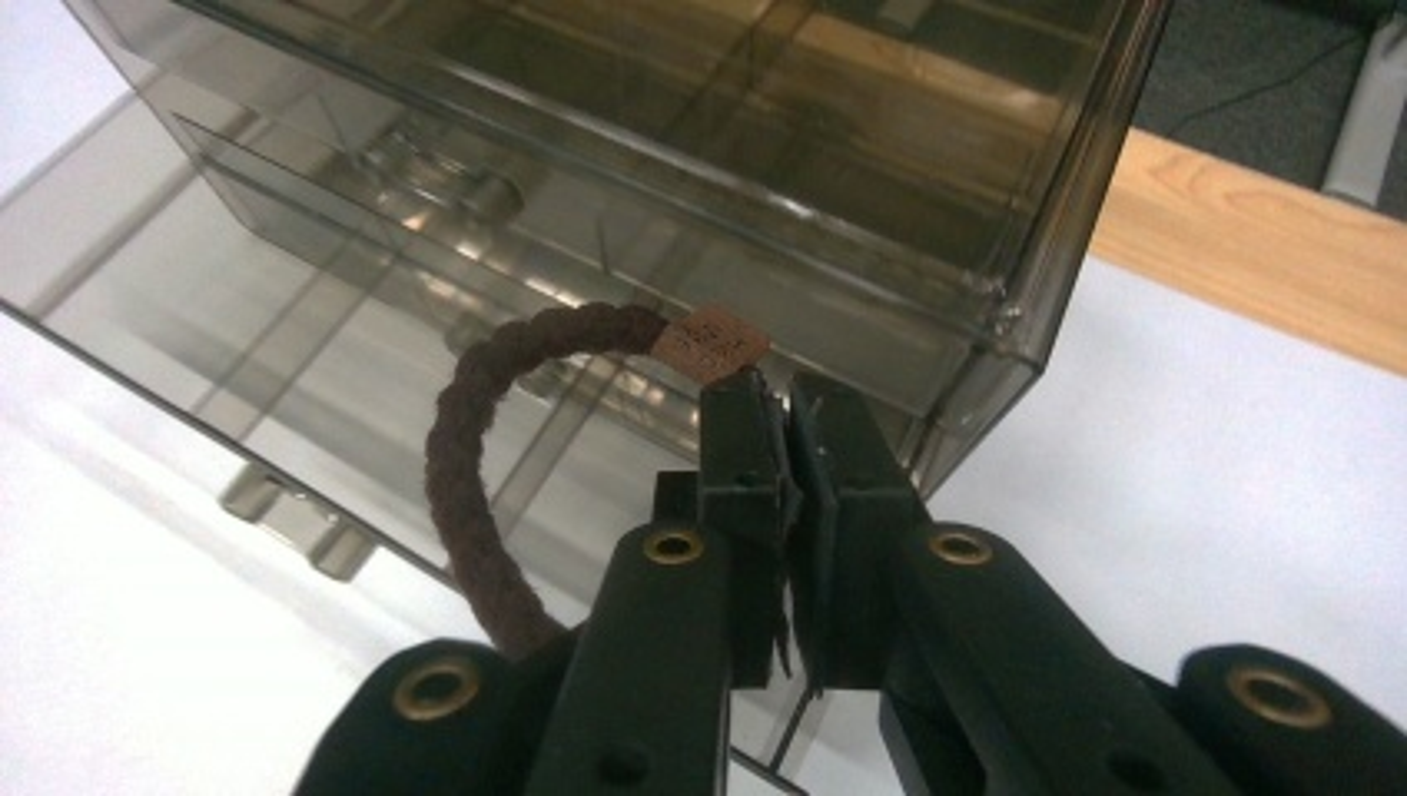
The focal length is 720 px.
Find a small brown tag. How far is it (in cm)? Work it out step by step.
Location: (711, 343)
Endpoints: (693, 376), (729, 317)
Apparent size = √((729 − 693)² + (376 − 317)²) = 69 px
Physical size ≈ 1.2 cm
Depth = focal length × physical size / apparent size = 720 × 1.2 / 69 = 12.5 cm
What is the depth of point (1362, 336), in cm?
26.2
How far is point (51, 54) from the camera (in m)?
0.290
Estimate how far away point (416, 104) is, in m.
0.136
